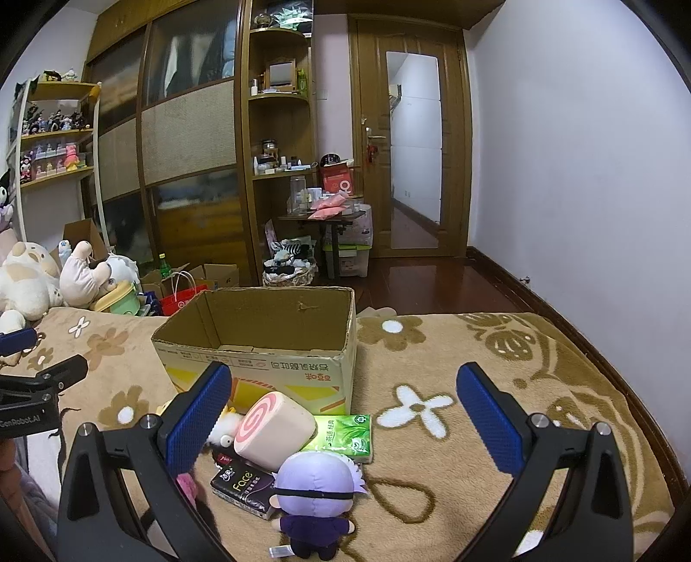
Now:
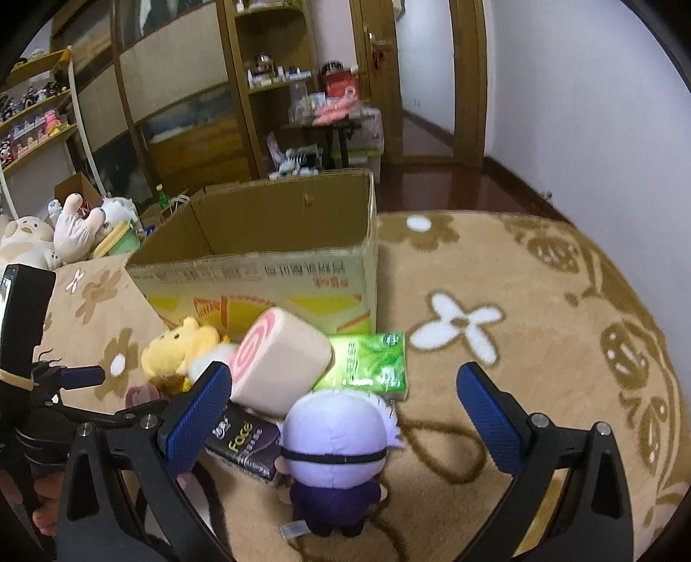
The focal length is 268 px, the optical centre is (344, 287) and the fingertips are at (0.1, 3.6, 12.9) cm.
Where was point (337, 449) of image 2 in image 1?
[317, 487]
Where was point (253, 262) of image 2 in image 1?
[263, 358]
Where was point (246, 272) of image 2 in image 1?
[257, 364]
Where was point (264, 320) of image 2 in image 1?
[267, 399]
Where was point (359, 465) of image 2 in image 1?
[334, 500]
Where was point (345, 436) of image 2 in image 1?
[324, 479]
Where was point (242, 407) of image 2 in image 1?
[244, 460]
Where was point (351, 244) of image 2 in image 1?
[333, 352]
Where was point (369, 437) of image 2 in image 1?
[341, 481]
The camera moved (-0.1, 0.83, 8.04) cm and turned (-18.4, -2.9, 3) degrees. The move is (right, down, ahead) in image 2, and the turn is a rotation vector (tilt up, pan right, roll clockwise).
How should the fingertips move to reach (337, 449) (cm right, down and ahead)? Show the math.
Match in image 1: (317, 487)
Lens distortion: too large to triangulate
Estimated depth ≈ 12.8 cm
Right of the camera ≈ -0.4 cm
Down from the camera ≈ 8.9 cm
Offset = (right, down, depth) - fingertips = (-0.4, 8.9, 12.8) - (0.1, 3.6, 12.9) = (-0.5, 5.3, -0.1) cm
Between the fingers? no
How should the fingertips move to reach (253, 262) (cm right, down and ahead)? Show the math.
Match in image 1: (263, 358)
Lens distortion: too large to triangulate
Estimated depth ≈ 17.7 cm
Right of the camera ≈ -6.3 cm
Down from the camera ≈ -1.7 cm
Offset = (right, down, depth) - fingertips = (-6.3, -1.7, 17.7) - (0.1, 3.6, 12.9) = (-6.4, -5.3, 4.8) cm
Between the fingers? no
